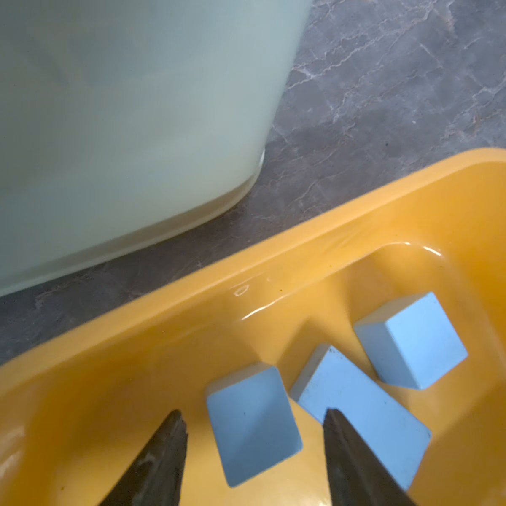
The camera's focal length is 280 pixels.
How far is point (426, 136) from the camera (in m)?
0.193
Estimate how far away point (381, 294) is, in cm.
15.5
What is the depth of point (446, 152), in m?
0.193
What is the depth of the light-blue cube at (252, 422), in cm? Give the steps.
Real size ≈ 2.9 cm
Opposite edges: (214, 435), (291, 410)
Apparent size = √((291 − 214)² + (435 − 410)²) = 81 px
Distance from the camera = focal length × real size / apparent size = 280 × 2.9 / 81 = 10.0 cm
